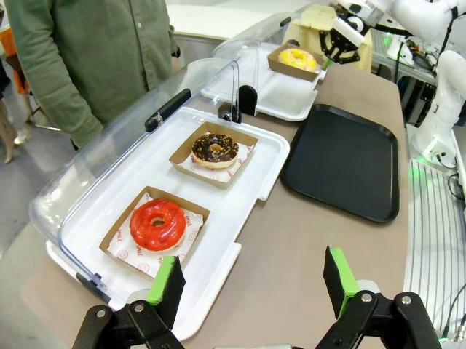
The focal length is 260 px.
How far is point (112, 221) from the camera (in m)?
0.437
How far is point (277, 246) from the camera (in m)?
0.430
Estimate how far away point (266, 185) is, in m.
0.480
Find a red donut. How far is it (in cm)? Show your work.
Location: (153, 236)
Opposite edges: (129, 225), (185, 225)
Span in pixels = 185 - 129 = 56 px
Actual span: about 9.1 cm
Depth = focal length * actual span / span in pixels = 260 * 9.1 / 56 = 42.2 cm
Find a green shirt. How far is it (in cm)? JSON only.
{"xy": [92, 54], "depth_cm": 47.0}
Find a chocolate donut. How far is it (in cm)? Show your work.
Location: (214, 150)
Opposite edges: (191, 151), (237, 151)
Span in pixels = 237 - 191 = 46 px
Actual span: about 9.3 cm
Depth = focal length * actual span / span in pixels = 260 * 9.3 / 46 = 52.6 cm
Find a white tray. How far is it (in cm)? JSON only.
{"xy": [209, 262], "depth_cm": 40.1}
